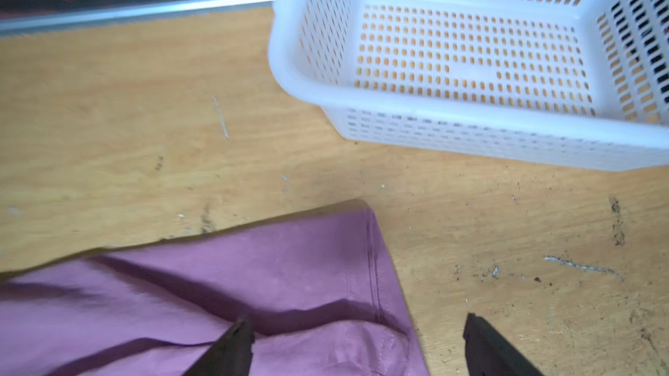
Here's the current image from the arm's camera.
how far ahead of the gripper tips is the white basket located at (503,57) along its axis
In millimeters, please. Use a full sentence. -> Counting only the direction the gripper points, the white basket located at (503,57) is ahead of the jaw tips by 260 mm.
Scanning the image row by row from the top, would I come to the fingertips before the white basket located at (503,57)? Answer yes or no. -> No.
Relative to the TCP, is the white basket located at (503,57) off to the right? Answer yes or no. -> yes
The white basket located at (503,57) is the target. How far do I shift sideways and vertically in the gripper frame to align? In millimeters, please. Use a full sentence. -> Aligning the claw with the white basket located at (503,57) in the tool frame takes 170 mm right and 79 mm up.
